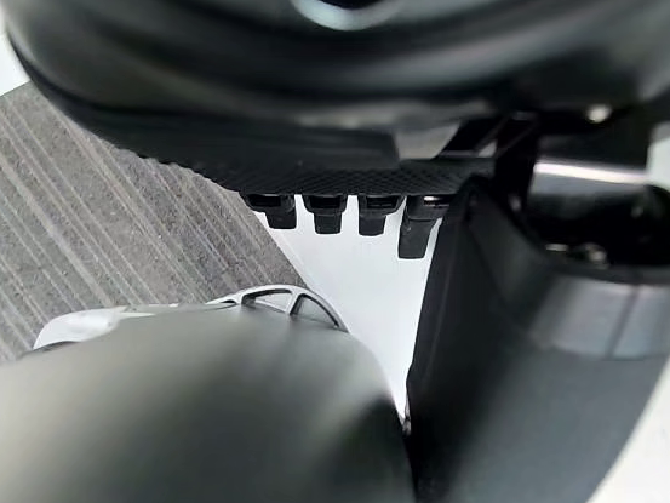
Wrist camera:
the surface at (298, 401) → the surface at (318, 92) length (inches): 4.6
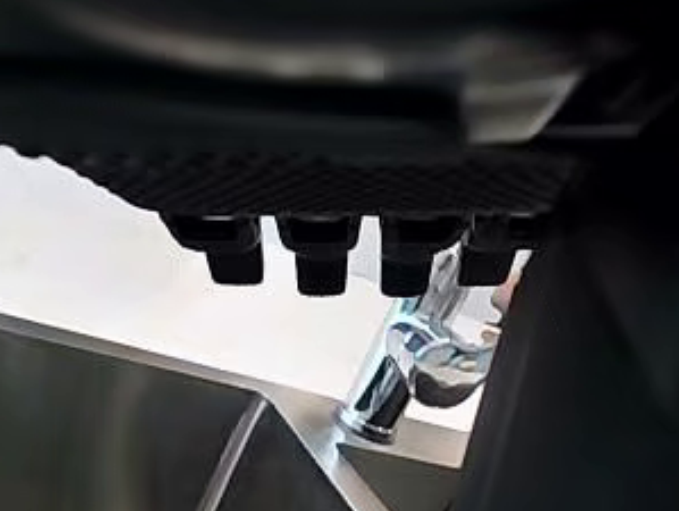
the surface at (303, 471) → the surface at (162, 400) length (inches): 3.8
